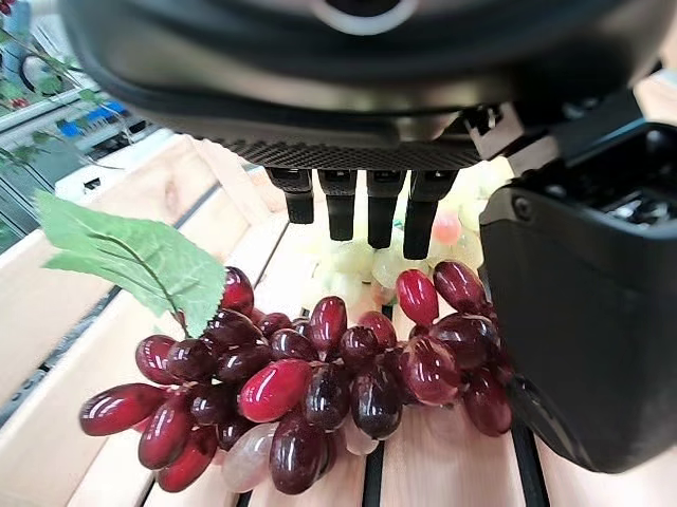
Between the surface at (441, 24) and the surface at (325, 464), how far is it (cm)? 15.6 centimeters.
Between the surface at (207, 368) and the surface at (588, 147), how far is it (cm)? 15.6 centimeters.
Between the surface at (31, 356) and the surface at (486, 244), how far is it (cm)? 27.0 centimeters.
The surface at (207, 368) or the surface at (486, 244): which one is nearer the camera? The surface at (486, 244).
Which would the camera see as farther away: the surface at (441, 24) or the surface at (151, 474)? The surface at (151, 474).
